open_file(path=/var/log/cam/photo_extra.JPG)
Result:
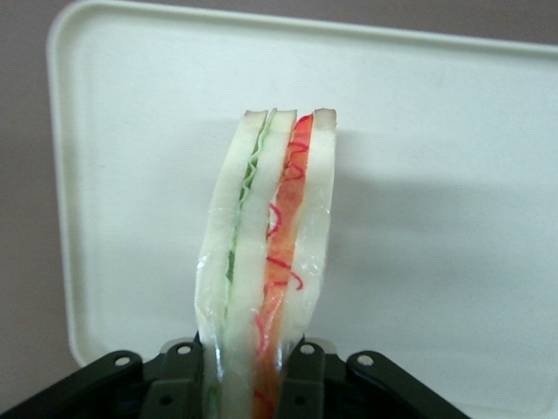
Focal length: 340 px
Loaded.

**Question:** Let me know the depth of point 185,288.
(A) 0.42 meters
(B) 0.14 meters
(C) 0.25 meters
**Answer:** C

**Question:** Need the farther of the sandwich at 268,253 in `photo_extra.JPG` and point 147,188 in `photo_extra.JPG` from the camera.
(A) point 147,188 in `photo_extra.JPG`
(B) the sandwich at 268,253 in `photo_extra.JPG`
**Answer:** A

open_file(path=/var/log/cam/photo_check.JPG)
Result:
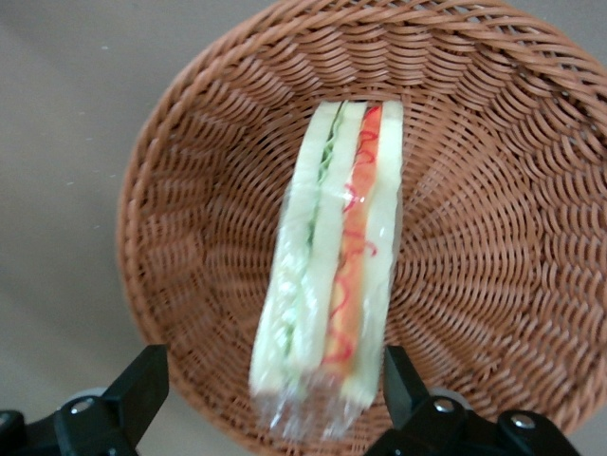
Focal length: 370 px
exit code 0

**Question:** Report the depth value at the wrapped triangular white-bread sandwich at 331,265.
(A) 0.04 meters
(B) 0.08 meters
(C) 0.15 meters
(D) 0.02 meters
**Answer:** C

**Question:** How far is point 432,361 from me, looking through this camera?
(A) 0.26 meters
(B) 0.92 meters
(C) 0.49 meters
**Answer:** A

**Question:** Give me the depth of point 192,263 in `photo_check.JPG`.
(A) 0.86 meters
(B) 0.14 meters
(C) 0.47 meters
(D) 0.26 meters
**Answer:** D

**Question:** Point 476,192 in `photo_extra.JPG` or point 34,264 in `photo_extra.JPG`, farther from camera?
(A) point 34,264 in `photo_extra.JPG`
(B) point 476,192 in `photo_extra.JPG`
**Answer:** A

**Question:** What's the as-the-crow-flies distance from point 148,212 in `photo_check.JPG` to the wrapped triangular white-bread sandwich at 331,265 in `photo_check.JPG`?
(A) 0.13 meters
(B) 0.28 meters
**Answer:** A

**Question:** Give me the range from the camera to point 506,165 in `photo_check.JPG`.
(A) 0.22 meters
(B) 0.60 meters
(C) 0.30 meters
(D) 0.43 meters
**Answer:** A

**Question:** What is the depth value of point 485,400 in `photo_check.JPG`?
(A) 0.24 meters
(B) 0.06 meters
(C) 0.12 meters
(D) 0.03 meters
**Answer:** A

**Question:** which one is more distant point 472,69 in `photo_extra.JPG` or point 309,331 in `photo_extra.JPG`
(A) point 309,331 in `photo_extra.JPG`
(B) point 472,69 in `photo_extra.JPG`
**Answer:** A

